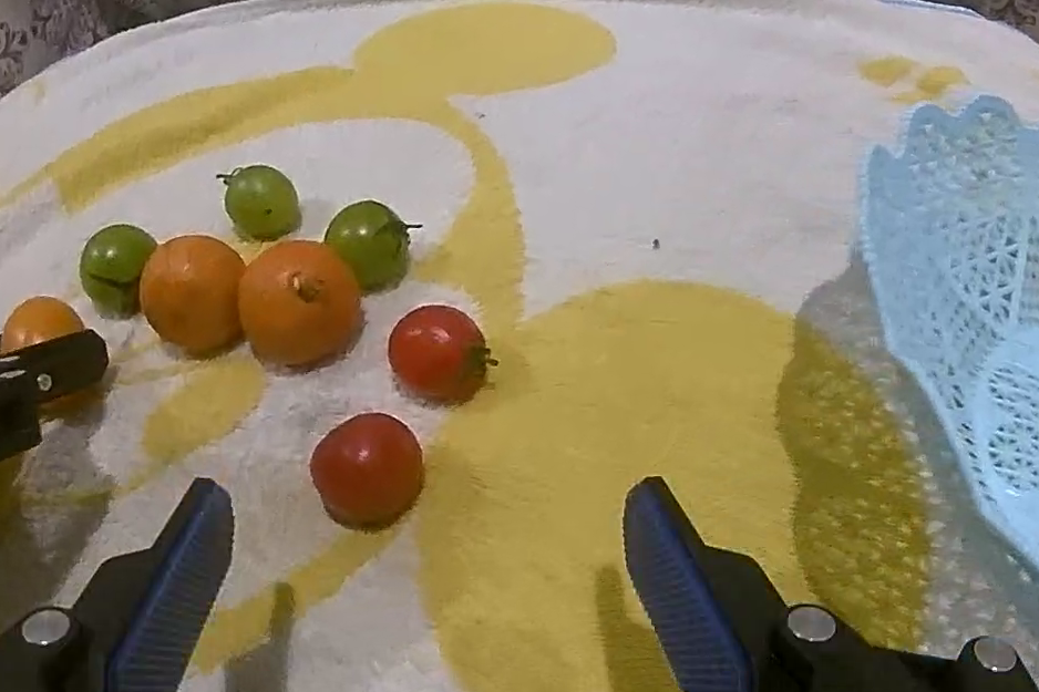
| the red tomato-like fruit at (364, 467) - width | 28 millimeters |
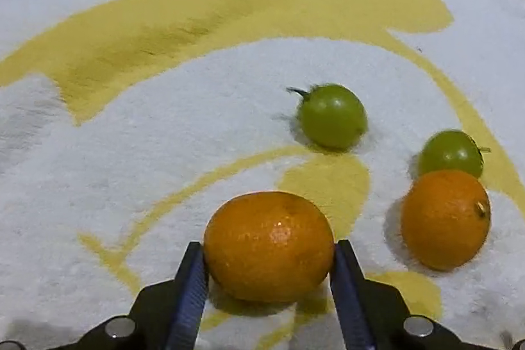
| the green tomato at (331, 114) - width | 30 millimeters |
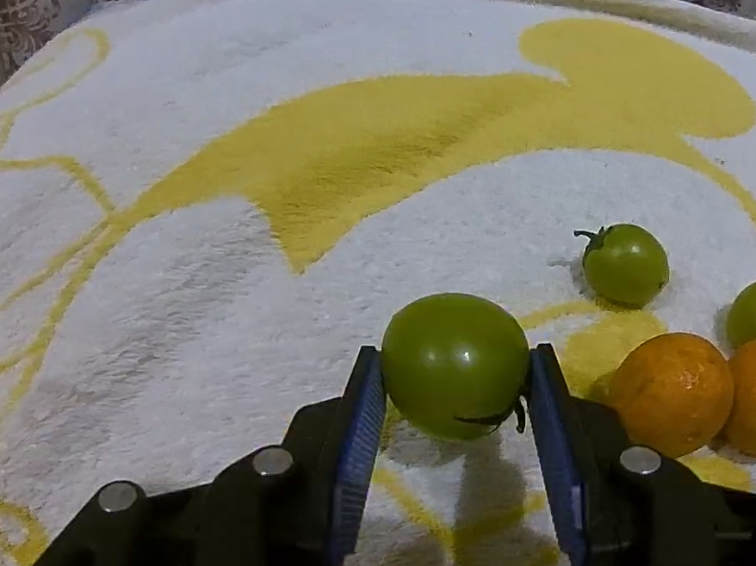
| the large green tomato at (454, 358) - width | 31 millimeters |
